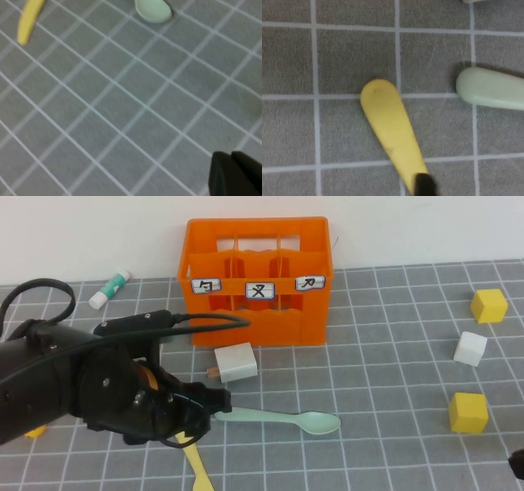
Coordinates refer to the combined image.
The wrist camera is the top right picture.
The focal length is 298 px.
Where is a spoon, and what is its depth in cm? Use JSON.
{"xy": [494, 89], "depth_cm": 19.8}
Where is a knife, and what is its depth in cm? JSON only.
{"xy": [386, 116], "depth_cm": 17.6}
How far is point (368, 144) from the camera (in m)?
0.18
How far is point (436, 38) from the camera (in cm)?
19.9
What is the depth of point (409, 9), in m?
0.20
